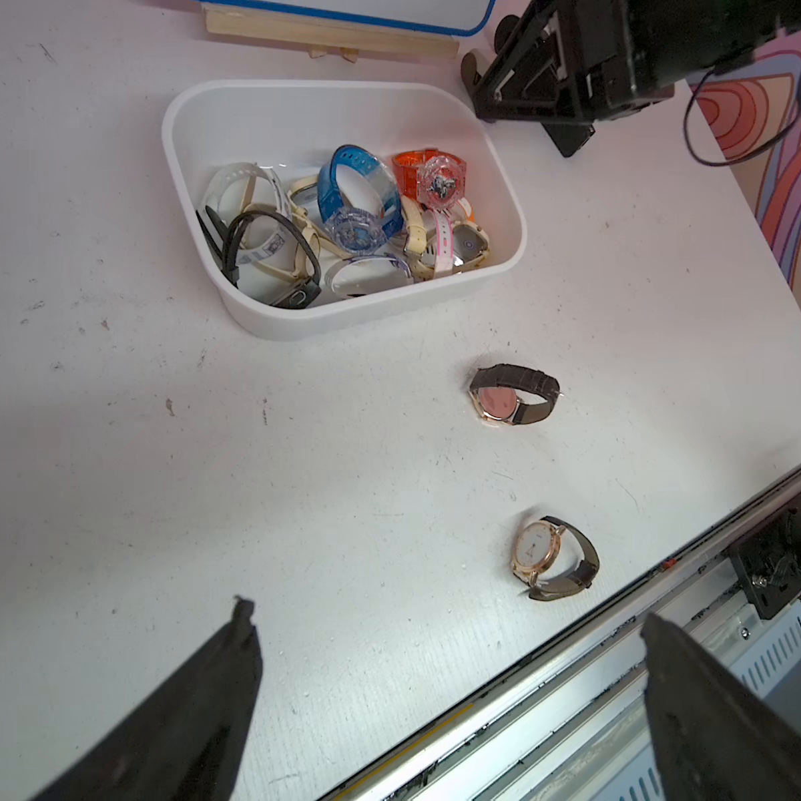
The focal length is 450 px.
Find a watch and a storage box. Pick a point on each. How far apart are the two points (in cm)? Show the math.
Watch: pixel (539, 541), depth ≈ 33.1 cm
Storage box: pixel (277, 123), depth ≈ 33.6 cm
Difference in the image plane ≈ 35.1 cm
Depth difference = 33.6 - 33.1 = 0.5 cm
Total distance = √(difference in the image plane² + depth difference²) = √(35.1² + 0.5²) = 35.1 cm
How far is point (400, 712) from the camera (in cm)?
28.7
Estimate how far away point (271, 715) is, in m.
0.259
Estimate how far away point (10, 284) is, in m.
0.267
